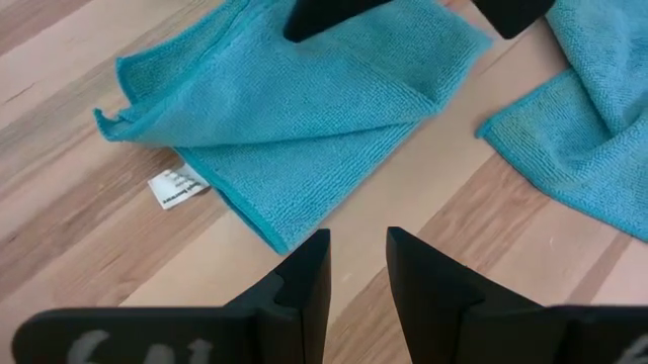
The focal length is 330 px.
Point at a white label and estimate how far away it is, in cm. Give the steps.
Location: (178, 183)
Edge pixels: (169, 170), (186, 199)
Size in pixels = √((186 − 169)² + (199 − 170)²) = 34 px
Physical size ≈ 2.1 cm
Depth = focal length × physical size / size in pixels = 330 × 2.1 / 34 = 20.4 cm
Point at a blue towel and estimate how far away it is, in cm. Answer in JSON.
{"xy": [570, 132], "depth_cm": 21.6}
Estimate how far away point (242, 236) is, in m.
0.191
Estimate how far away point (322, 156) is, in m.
0.194
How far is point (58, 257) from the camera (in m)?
0.182
